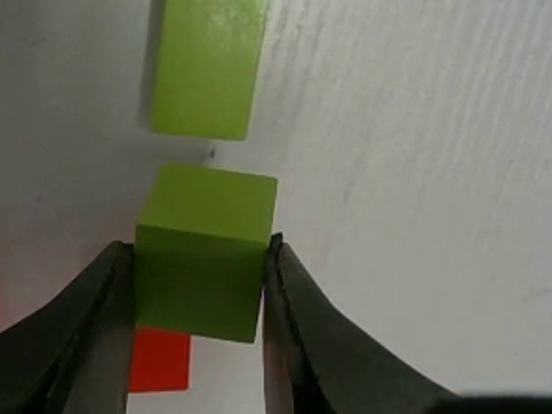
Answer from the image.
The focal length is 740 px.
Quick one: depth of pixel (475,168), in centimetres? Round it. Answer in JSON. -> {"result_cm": 22}
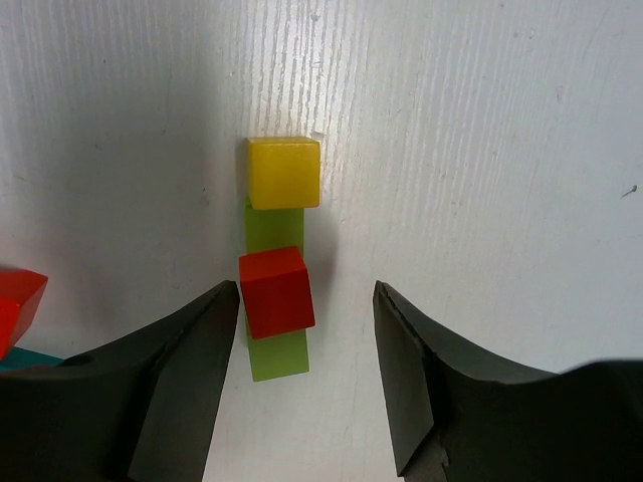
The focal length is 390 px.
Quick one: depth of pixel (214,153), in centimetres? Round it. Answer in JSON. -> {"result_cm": 16}
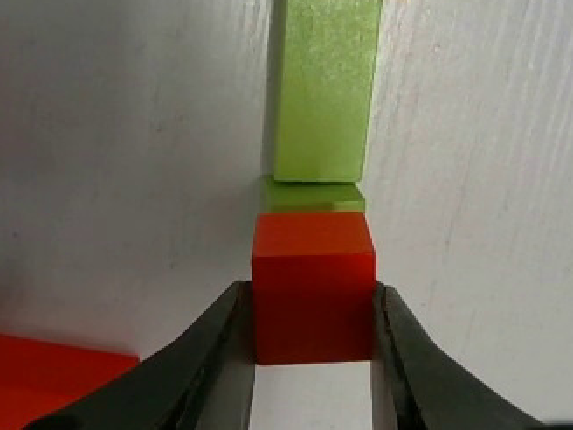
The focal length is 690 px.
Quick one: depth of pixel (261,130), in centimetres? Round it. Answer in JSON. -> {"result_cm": 19}
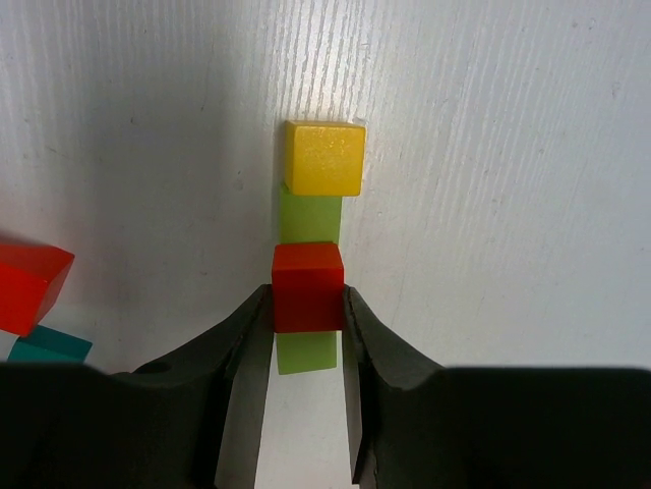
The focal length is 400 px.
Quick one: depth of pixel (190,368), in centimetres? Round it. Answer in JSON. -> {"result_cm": 7}
